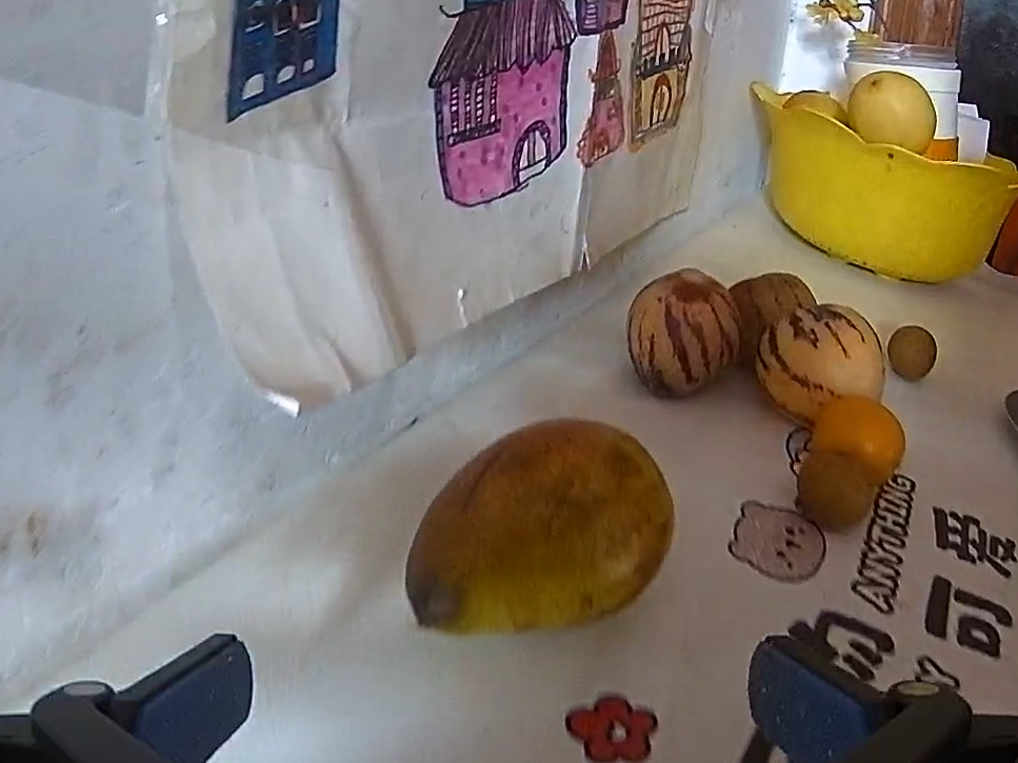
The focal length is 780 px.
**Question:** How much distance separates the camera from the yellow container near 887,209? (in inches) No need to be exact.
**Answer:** Roughly 17 inches.

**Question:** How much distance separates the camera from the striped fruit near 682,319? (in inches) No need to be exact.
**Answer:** Roughly 12 inches.

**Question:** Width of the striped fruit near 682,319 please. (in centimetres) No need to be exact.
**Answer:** 5 centimetres wide.

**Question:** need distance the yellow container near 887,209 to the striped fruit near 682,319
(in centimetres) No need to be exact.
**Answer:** My estimate is 24 centimetres.

